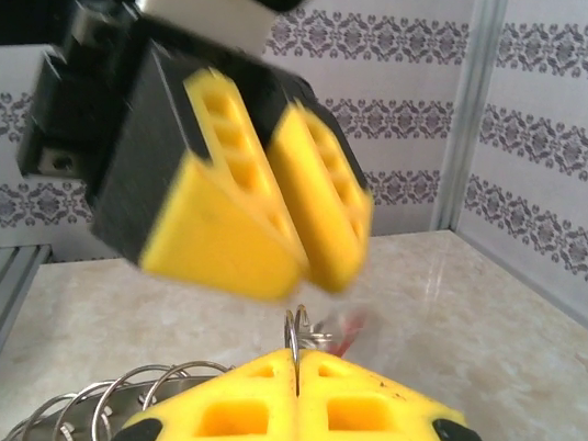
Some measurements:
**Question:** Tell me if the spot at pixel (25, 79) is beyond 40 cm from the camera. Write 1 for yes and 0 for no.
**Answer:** 1

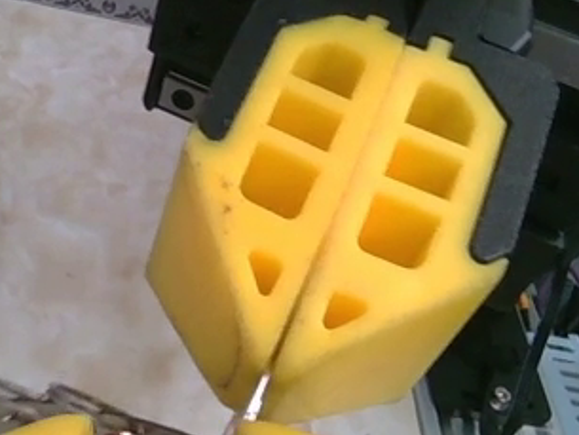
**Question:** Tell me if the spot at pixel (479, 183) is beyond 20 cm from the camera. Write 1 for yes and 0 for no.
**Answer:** 0

